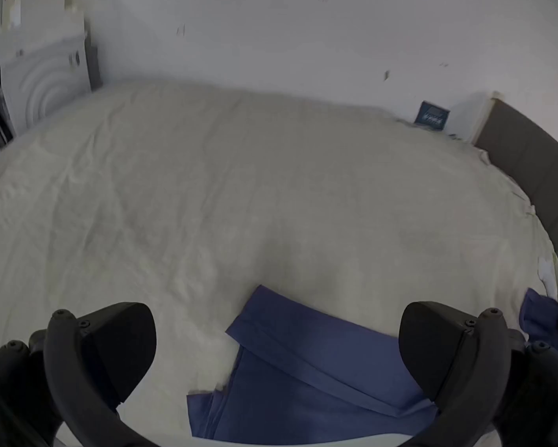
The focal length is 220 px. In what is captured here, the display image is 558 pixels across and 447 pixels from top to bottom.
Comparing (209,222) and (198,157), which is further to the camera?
(198,157)

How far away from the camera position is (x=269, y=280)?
0.951ft

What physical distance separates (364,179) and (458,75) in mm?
905

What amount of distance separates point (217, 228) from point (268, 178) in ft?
0.485

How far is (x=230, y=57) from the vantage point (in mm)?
796

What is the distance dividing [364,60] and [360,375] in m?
1.047

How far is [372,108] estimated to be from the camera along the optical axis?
2.783 ft

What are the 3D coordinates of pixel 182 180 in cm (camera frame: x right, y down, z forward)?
(-17.9, -7.6, 38.3)

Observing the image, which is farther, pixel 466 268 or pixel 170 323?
pixel 466 268

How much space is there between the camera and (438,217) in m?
0.407

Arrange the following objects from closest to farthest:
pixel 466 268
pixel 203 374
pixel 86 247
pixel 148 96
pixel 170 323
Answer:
1. pixel 203 374
2. pixel 170 323
3. pixel 86 247
4. pixel 466 268
5. pixel 148 96

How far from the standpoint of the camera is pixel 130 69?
838 mm

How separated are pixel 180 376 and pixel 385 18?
1.197m

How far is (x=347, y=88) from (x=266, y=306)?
0.960 m

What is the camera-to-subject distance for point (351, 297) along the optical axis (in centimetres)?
28.7

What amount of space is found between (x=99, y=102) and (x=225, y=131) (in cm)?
63.6

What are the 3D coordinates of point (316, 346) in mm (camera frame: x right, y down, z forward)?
(44, 148, 242)

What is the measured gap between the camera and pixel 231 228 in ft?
1.088

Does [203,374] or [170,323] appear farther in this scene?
[170,323]

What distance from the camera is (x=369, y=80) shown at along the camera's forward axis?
79.4 cm

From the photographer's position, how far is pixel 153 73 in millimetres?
859

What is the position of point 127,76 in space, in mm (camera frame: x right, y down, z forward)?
(-861, -790, 869)

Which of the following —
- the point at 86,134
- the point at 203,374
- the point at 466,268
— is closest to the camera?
the point at 203,374
